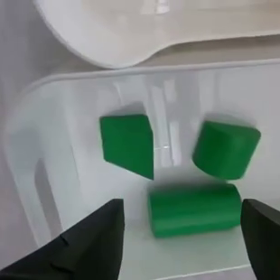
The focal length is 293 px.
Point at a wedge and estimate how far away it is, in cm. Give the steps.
Position in the image: (127, 145)
Edge pixels: (125, 115), (128, 170)
Apparent size = √((128 − 125)² + (170 − 115)²) = 55 px
Real size ≈ 3.4 cm
Depth = focal length × real size / apparent size = 293 × 3.4 / 55 = 18.1 cm
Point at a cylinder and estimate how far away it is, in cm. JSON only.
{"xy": [194, 210], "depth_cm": 20.1}
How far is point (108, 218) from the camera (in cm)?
8.6
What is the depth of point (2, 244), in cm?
21.8
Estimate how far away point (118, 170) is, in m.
0.20
